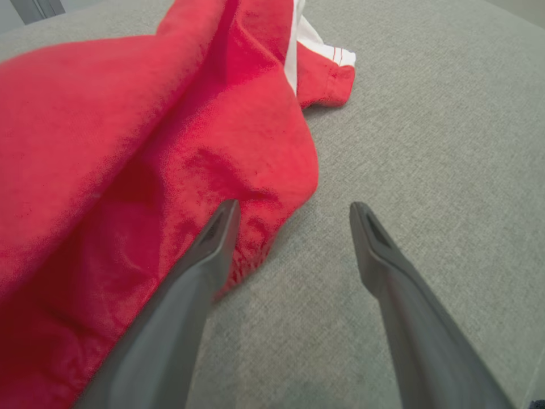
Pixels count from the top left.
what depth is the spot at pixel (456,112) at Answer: About 0.194m.
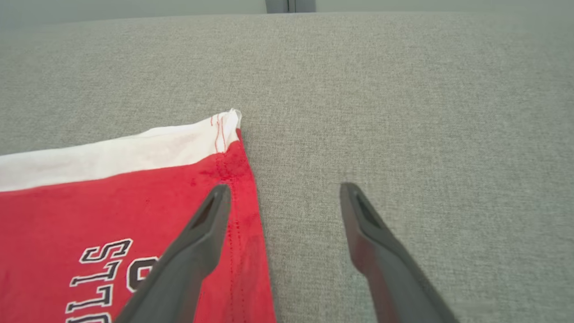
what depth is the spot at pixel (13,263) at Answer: About 0.139m.
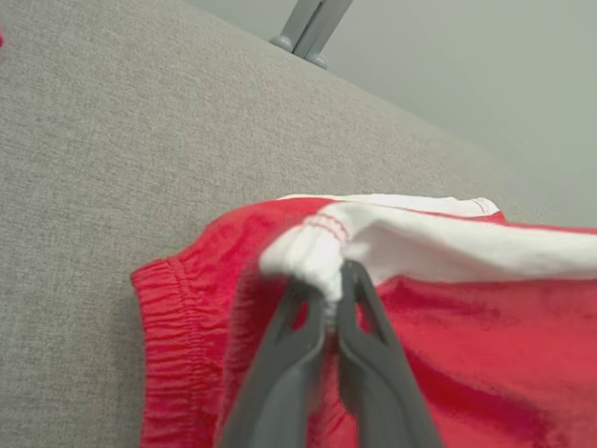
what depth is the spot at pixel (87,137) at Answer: About 0.226m.
